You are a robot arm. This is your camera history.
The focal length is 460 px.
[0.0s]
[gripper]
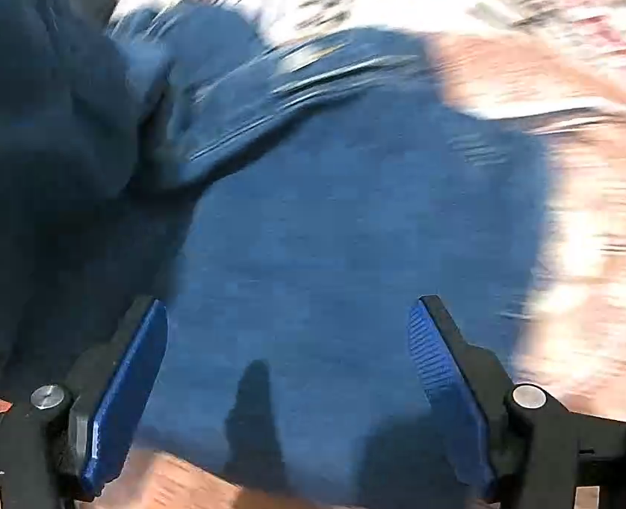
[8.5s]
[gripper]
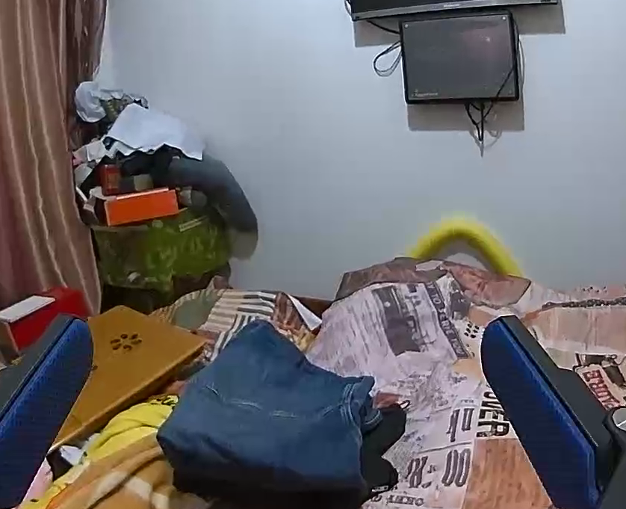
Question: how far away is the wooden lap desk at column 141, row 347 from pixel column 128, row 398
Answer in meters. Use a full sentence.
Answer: Measured in 3D, the distance from pixel column 128, row 398 to the wooden lap desk at column 141, row 347 is 0.171m.

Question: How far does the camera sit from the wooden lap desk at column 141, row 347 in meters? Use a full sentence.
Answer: The estimated depth of the wooden lap desk at column 141, row 347 from the camera is 0.973m.

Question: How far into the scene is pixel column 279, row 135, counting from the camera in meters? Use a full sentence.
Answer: Along the camera's viewing axis, pixel column 279, row 135 is 1.790m out.

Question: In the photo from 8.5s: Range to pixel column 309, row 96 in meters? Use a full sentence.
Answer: The distance from the camera to pixel column 309, row 96 is 1.681m.

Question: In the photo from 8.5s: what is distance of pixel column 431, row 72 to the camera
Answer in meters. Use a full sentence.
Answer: The distance from the camera to pixel column 431, row 72 is 1.383m.

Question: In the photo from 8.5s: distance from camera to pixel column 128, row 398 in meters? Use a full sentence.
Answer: Pixel column 128, row 398 lies at roughly 0.821m from the camera.

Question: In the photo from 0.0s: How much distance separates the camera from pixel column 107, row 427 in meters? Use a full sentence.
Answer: Pixel column 107, row 427 has a depth from the camera of 0.073m.

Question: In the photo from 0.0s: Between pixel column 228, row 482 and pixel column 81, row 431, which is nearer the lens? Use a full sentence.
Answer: Of pixel column 81, row 431 and pixel column 228, row 482, the shallower in depth is pixel column 81, row 431.

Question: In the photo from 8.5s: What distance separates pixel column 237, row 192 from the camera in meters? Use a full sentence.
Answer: Relative to the camera, pixel column 237, row 192 sits at a depth of 1.835m.

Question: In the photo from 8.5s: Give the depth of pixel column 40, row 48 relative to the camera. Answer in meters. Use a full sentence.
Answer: In camera coordinates, pixel column 40, row 48 has a depth of 1.587m.

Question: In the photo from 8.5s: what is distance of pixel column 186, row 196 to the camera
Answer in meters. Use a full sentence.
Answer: In camera coordinates, pixel column 186, row 196 has a depth of 1.731m.

